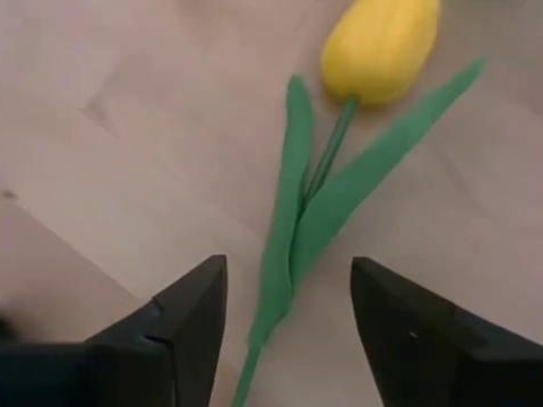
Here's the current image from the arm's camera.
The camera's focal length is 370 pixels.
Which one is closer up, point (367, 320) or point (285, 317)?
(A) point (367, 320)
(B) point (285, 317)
(A)
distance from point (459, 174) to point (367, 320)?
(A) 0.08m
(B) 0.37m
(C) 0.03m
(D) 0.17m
(A)
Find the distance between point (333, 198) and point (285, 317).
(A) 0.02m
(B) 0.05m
(B)
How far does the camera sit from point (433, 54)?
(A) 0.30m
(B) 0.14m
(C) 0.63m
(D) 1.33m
(B)
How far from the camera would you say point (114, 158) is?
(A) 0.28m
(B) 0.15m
(B)
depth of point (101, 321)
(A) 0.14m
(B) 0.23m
(A)
